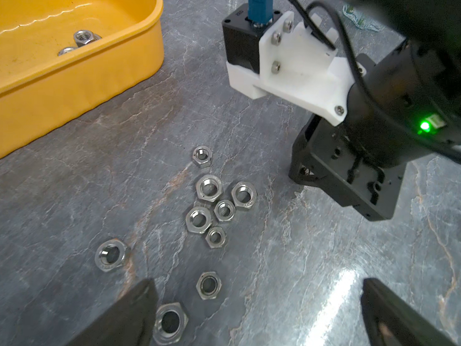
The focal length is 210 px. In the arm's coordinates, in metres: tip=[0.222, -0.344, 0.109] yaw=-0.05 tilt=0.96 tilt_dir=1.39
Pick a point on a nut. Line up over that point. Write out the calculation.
Nut: pixel (171, 316)
Going straight down, the gripper lands at: (237, 288)
Gap right in the image ≈ -0.050 m
Gap up in the image ≈ -0.018 m
Image right, in the arm's axes = (cos(yaw), sin(yaw)) = (cos(-0.05), sin(-0.05)) = (0.999, -0.050)
Image up, in the arm's axes = (-sin(yaw), cos(yaw)) = (0.050, 0.999)
Move = gap right × image right + gap up × image up = -0.050 × (0.999, -0.050) + (-0.018) × (0.050, 0.999) = (-0.051, -0.015) m
Target = tip + move = (0.222, -0.344) + (-0.051, -0.015) = (0.171, -0.359) m
Distance to move = √((-0.051)² + (-0.015)²) = 0.053 m
Lined up already (within 0.02 m)? 0.053 ≥ 0.02, so no
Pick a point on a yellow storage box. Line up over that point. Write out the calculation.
Yellow storage box: pixel (23, 89)
Going straight down, the gripper lands at: (237, 288)
Gap right in the image ≈ -0.168 m
Gap up in the image ≈ 0.123 m
Image right, in the arm's axes = (cos(yaw), sin(yaw)) = (cos(-0.05), sin(-0.05)) = (0.999, -0.050)
Image up, in the arm's axes = (-sin(yaw), cos(yaw)) = (0.050, 0.999)
Move = gap right × image right + gap up × image up = -0.168 × (0.999, -0.050) + 0.123 × (0.050, 0.999) = (-0.162, 0.131) m
Target = tip + move = (0.222, -0.344) + (-0.162, 0.131) = (0.060, -0.213) m
Distance to move = √((-0.162)² + 0.131²) = 0.208 m
Lined up already (within 0.02 m)? 0.208 ≥ 0.02, so no
